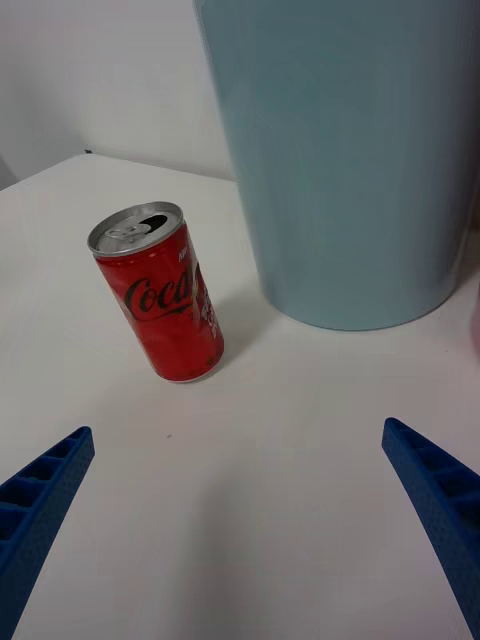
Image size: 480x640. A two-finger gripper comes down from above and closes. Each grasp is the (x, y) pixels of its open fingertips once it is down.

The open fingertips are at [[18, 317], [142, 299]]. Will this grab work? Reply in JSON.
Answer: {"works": false, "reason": "finger_hits_object"}

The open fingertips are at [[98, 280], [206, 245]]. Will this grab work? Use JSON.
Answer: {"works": true}

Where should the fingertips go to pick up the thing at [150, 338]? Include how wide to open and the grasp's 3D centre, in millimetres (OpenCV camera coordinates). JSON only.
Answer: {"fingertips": [[97, 287], [205, 248]], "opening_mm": 67, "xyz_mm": [-49, -33, 232]}

